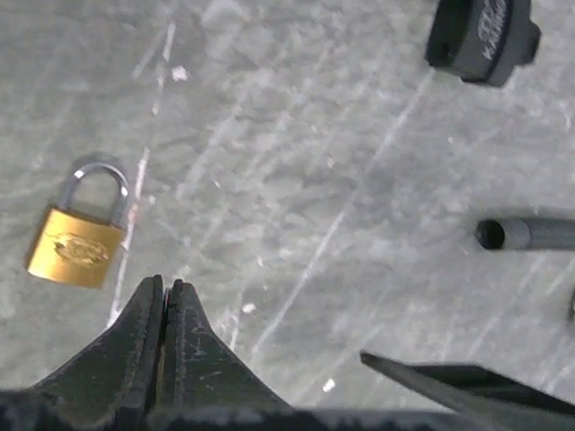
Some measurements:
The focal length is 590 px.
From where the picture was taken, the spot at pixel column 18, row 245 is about 10 inches away.
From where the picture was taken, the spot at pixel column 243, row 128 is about 12 inches away.
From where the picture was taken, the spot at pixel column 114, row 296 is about 11 inches away.
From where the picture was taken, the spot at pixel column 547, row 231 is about 19 inches away.
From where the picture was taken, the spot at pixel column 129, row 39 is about 10 inches away.
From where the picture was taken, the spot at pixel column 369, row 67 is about 13 inches away.
